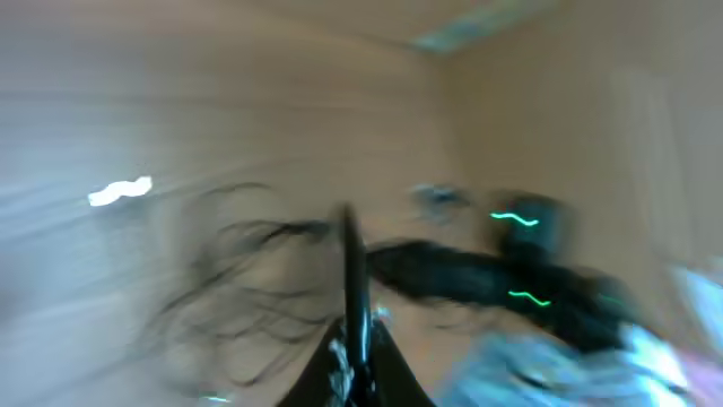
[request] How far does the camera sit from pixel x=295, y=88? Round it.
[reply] 66 centimeters
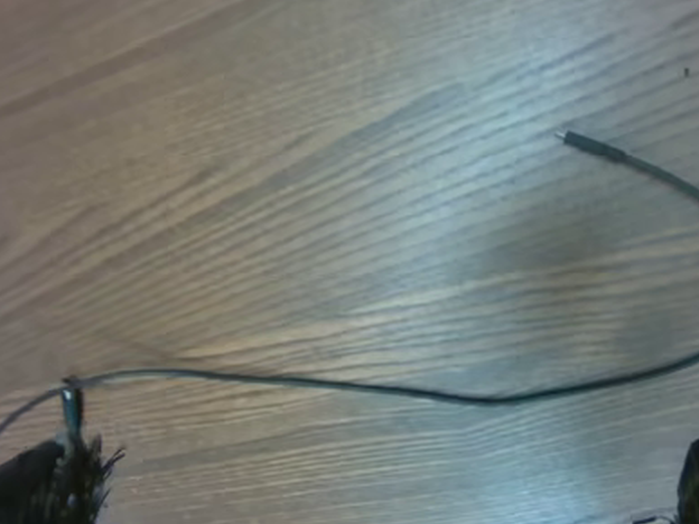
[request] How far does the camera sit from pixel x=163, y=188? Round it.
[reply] 42 centimeters
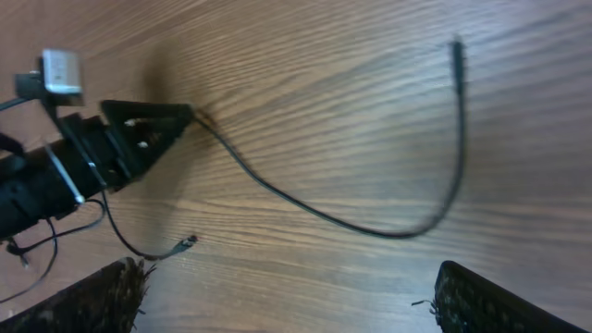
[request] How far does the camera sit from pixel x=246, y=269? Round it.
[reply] 35 centimeters
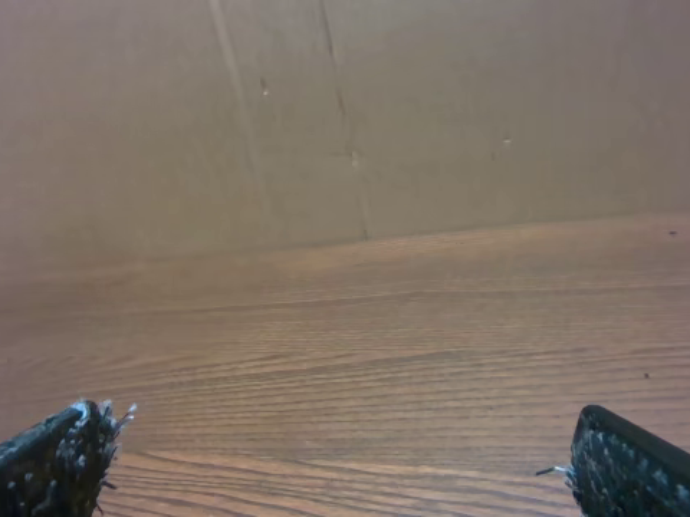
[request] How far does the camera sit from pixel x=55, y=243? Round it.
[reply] 82 centimeters
